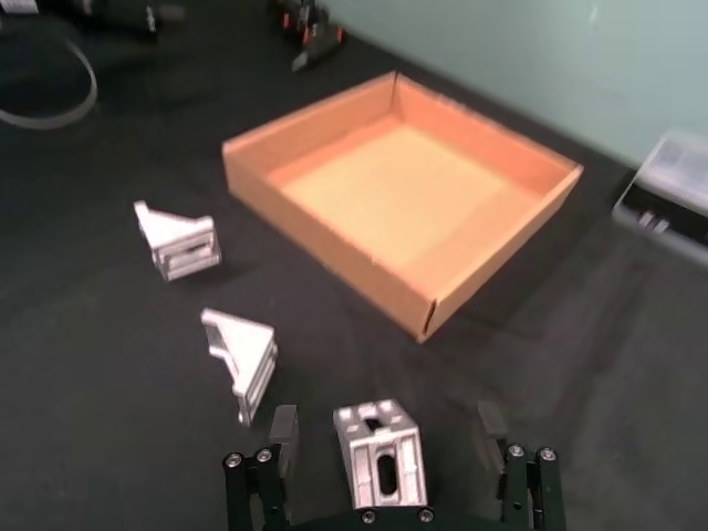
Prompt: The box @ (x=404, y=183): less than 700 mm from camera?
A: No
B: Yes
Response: B: Yes

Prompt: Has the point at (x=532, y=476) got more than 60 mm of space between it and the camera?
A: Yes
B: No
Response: A: Yes

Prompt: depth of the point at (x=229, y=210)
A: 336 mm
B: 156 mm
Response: A: 336 mm

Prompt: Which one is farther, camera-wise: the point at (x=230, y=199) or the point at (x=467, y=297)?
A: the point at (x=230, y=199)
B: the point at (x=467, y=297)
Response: A: the point at (x=230, y=199)

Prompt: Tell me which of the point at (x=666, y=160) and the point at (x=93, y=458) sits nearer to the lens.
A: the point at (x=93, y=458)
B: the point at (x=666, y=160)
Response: A: the point at (x=93, y=458)

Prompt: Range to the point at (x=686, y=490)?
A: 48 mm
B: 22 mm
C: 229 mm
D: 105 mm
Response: C: 229 mm

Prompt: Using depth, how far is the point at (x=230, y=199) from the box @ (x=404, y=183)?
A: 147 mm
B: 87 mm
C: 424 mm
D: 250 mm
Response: A: 147 mm

